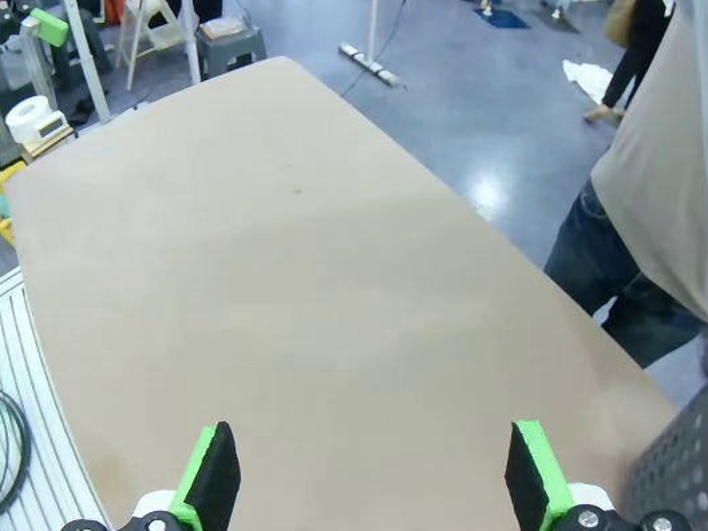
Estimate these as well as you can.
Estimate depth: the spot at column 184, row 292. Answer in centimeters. It's about 56.8 centimeters away.
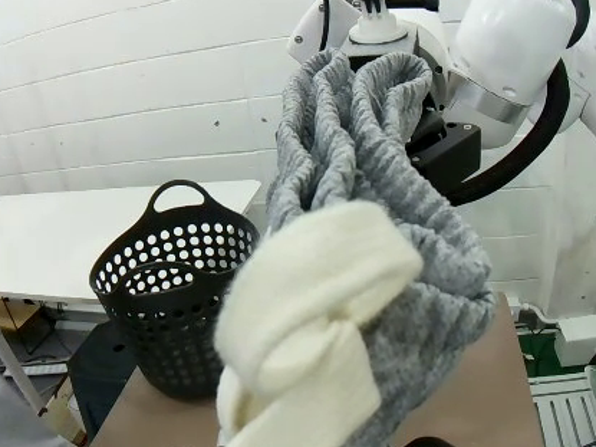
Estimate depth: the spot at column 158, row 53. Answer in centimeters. It's about 163.9 centimeters away.
